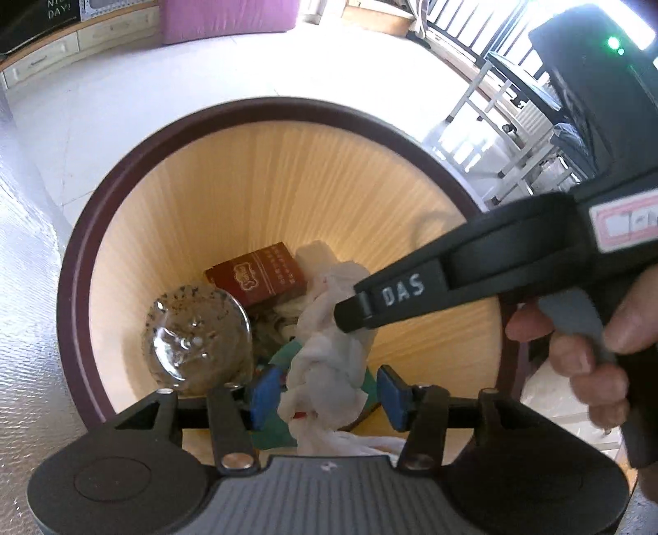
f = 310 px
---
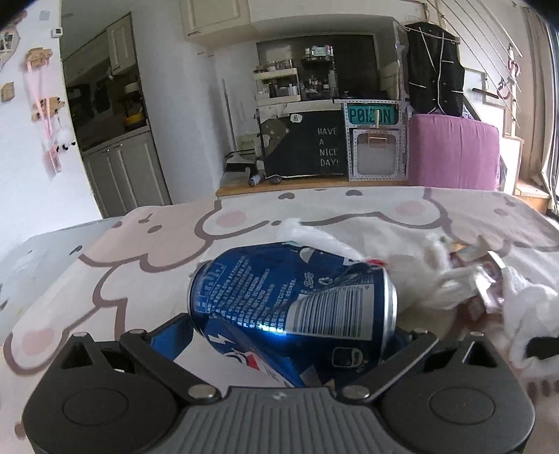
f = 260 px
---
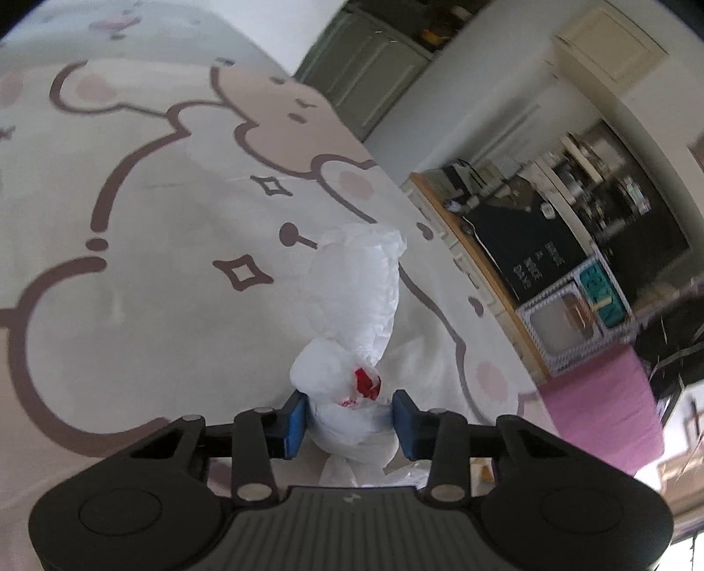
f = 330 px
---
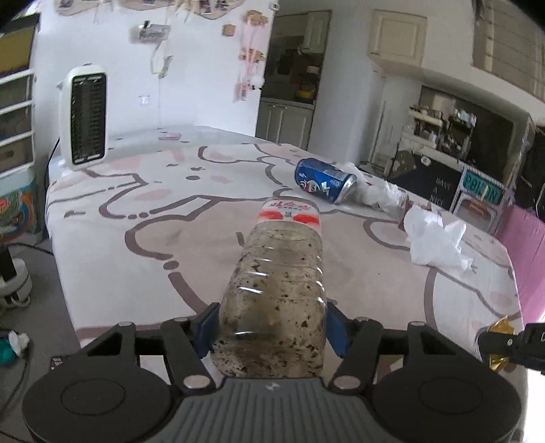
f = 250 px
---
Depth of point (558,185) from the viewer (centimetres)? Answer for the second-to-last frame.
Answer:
137.4
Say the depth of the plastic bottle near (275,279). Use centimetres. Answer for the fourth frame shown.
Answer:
12.8
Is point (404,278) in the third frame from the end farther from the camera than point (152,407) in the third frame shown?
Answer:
Yep
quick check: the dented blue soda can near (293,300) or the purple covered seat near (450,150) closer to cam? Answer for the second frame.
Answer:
dented blue soda can
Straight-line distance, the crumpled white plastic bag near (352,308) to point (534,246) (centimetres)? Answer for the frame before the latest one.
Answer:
178.9
